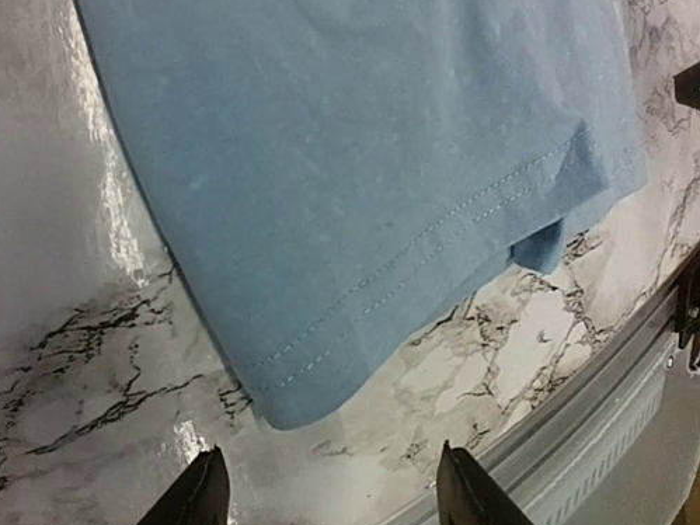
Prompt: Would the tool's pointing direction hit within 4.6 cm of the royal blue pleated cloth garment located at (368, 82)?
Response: No.

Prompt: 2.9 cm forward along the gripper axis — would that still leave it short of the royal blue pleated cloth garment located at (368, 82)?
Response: Yes.

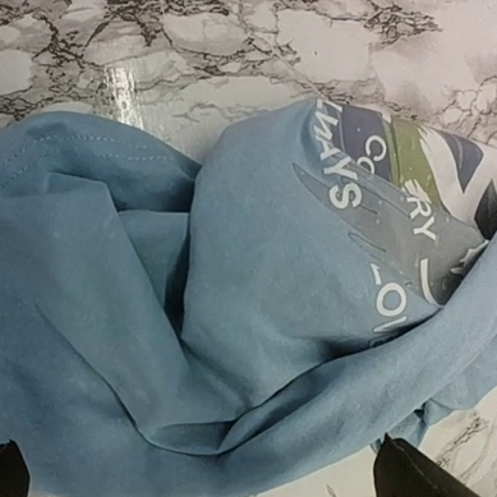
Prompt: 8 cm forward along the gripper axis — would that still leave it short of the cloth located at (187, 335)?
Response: No.

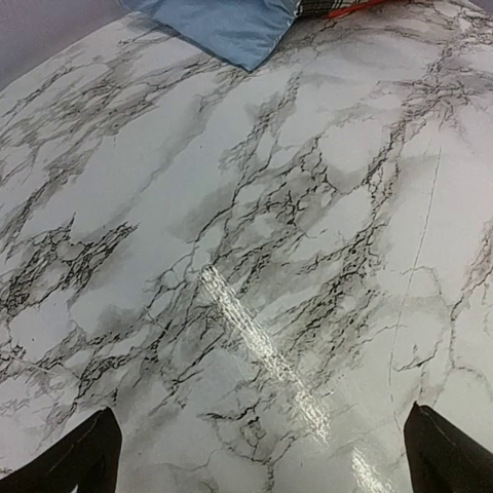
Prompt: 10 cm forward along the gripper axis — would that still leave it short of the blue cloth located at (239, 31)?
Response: Yes.

